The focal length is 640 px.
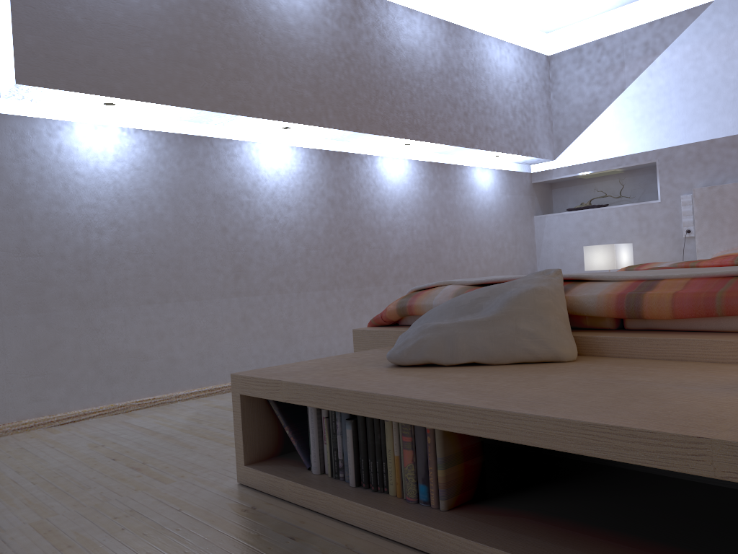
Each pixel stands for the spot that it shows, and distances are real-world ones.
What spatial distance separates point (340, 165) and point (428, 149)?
0.75 metres

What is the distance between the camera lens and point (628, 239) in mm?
4682

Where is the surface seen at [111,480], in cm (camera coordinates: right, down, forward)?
(-76, 60, 188)

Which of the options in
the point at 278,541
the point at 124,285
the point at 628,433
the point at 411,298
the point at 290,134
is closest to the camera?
the point at 628,433

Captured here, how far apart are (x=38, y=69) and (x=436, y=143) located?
236 centimetres

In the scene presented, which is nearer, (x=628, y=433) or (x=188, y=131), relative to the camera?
(x=628, y=433)

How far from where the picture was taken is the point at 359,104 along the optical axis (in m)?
3.68

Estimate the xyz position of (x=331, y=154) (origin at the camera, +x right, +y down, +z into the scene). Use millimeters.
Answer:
(-225, -732, 3809)

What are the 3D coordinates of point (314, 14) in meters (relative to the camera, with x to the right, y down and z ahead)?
(-0.30, -1.43, 3.48)

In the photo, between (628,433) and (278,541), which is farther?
(278,541)

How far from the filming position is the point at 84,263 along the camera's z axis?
2821mm

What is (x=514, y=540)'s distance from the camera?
116 cm

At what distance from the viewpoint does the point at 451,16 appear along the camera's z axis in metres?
4.28

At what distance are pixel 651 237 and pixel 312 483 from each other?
3.77 metres

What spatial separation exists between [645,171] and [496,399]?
4.24m

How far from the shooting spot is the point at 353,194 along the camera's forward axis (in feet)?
12.8

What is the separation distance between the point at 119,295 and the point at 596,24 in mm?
3925

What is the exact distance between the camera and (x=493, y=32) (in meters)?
4.59

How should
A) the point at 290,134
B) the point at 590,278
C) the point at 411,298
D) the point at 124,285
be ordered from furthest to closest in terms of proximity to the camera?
1. the point at 290,134
2. the point at 124,285
3. the point at 411,298
4. the point at 590,278

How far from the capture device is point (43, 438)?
8.15ft

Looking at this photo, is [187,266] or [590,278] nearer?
[590,278]

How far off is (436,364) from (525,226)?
3689 millimetres

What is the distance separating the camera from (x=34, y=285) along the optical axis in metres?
2.68
